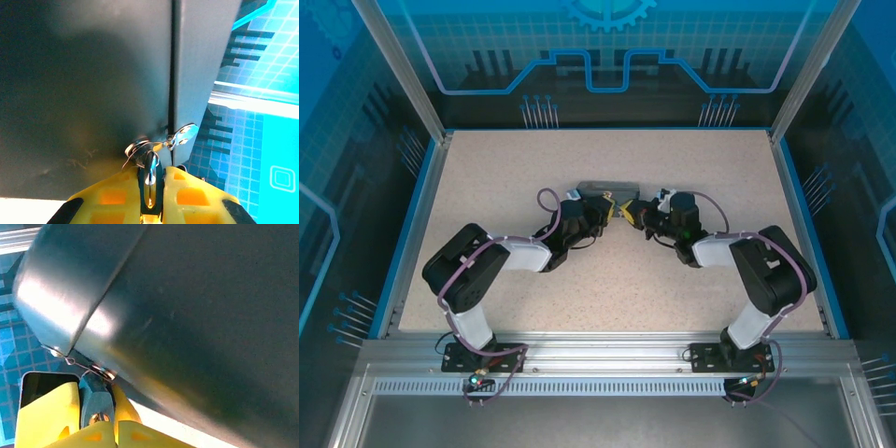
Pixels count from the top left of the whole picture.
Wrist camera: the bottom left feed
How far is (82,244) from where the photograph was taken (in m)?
0.064

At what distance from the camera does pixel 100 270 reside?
0.064 m

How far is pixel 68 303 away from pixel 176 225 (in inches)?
1.17

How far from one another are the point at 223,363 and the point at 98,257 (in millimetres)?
37

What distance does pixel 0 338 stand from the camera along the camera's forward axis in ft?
2.291

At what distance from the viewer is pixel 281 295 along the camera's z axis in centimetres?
7.0

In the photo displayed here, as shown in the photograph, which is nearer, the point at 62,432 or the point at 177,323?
the point at 177,323

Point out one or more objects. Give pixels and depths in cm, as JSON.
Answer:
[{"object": "tiny bluish-grey padlock", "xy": [95, 398], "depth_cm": 10.8}]

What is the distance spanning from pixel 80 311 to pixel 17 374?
27.89 inches

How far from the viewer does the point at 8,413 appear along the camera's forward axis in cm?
67.8

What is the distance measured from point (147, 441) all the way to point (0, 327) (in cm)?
72.7

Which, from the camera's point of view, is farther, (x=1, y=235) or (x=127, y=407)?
(x=1, y=235)

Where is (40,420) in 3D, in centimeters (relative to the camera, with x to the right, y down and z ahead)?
(-4.3, 3.4, 11.5)

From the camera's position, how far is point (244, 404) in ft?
0.242

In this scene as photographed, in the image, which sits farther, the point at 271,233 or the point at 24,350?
the point at 24,350

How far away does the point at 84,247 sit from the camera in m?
0.064

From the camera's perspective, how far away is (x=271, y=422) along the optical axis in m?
0.076

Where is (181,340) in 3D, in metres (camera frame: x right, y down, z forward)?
(0.007, 0.001, 0.068)
